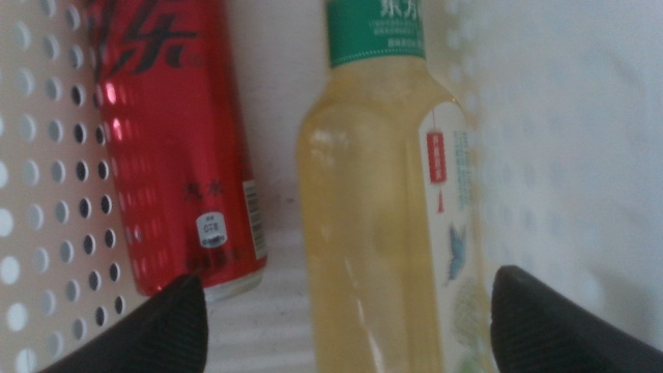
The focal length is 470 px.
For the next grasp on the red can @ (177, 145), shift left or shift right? In the photo, the red can @ (177, 145) is found to the left of the gripper.
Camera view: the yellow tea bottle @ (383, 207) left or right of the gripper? The lateral correction needed for the yellow tea bottle @ (383, 207) is to the right.
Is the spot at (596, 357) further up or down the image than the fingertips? In the image, the spot at (596, 357) appears further down.
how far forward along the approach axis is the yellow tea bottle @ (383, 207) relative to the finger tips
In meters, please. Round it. Depth-wise, along the approach, the yellow tea bottle @ (383, 207) lies in front of the fingers by 0.05 meters.
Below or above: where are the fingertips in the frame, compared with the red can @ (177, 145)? The fingertips appear below the red can @ (177, 145) in the frame.
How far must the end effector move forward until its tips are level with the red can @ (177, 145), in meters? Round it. The approach depth from the fingertips to the red can @ (177, 145) is about 0.07 meters.
